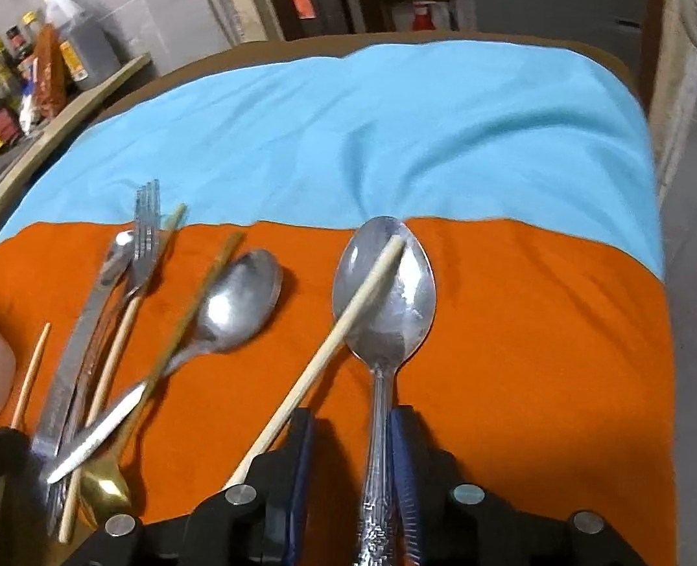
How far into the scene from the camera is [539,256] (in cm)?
14.2

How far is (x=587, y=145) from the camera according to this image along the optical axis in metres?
0.16

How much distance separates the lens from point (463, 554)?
2.44 inches

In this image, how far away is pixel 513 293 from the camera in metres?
0.14

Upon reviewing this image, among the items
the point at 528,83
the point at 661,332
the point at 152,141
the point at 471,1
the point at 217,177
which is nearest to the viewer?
the point at 661,332

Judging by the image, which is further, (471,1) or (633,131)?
(471,1)

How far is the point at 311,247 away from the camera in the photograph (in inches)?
6.72

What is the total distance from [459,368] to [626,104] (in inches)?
7.65

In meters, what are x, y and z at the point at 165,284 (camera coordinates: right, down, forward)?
(-0.088, 0.000, 0.179)

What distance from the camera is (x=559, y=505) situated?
9.0 centimetres

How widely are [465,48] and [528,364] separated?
0.637ft

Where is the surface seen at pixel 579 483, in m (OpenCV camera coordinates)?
(0.069, 0.058, 0.092)

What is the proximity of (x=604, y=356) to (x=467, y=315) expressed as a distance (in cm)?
5.2

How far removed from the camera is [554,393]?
111 mm

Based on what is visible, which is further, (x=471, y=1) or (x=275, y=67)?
(x=471, y=1)

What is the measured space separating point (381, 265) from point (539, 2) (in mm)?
924

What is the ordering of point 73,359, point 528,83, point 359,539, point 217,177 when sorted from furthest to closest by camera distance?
point 217,177 > point 528,83 > point 73,359 > point 359,539

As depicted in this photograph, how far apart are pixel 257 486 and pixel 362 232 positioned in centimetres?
10.3

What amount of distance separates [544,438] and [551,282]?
0.193 feet

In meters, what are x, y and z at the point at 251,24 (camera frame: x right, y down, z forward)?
(-0.164, -0.450, 0.570)

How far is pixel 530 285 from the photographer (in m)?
0.14

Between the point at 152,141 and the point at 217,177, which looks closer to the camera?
the point at 217,177

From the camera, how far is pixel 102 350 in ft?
0.53
